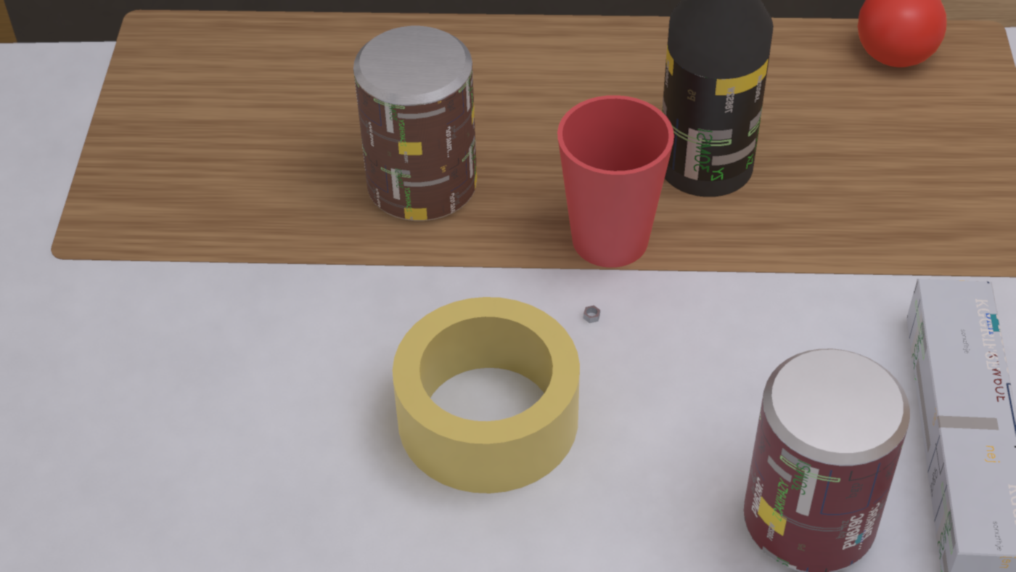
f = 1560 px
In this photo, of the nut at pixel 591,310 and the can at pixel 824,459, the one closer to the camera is the can.
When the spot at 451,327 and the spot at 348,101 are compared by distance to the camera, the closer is the spot at 451,327.
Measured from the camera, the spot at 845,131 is 108.4 centimetres away.
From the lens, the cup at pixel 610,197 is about 94.3 centimetres away.
